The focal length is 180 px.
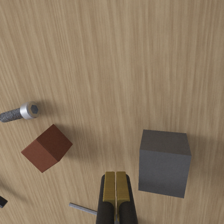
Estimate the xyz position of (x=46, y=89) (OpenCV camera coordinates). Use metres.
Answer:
(-0.057, -0.019, 0.151)

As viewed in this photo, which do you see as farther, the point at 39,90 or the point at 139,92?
the point at 39,90

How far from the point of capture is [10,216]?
0.259 metres

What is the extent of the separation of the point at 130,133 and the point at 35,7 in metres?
0.118

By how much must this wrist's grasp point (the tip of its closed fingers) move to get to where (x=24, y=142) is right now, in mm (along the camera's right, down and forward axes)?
(-96, -23, 41)

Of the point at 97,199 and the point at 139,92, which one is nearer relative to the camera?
the point at 139,92

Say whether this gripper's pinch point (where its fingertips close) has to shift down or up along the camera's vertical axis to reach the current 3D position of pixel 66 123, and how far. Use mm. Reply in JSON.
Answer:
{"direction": "up", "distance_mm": 46}

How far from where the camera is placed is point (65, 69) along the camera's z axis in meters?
0.139

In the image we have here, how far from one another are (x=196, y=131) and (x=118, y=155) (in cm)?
7.0

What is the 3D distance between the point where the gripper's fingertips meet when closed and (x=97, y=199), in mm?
66

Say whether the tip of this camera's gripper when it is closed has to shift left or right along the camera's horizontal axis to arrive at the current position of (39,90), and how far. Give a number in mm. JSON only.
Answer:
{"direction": "left", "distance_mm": 67}

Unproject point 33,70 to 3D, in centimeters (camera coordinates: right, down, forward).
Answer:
(-6.6, -3.5, 14.7)

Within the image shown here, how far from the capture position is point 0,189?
0.769ft

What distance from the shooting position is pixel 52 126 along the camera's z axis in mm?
161

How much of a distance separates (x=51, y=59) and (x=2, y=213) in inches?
10.02

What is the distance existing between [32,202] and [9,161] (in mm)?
65

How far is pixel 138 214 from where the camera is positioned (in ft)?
0.612

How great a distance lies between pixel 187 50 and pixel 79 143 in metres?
0.119

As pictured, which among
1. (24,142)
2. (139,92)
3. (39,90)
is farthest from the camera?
(24,142)

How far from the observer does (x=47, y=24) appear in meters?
0.128

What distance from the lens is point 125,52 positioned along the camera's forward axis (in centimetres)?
12.2

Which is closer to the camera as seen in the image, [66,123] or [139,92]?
[139,92]

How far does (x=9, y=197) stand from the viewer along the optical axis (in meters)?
0.237

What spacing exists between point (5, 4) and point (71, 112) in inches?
3.72

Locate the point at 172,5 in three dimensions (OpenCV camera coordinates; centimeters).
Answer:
(3.6, -6.3, 10.4)

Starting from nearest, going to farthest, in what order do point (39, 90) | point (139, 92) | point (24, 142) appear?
point (139, 92) < point (39, 90) < point (24, 142)

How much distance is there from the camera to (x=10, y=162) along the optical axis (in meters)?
0.205
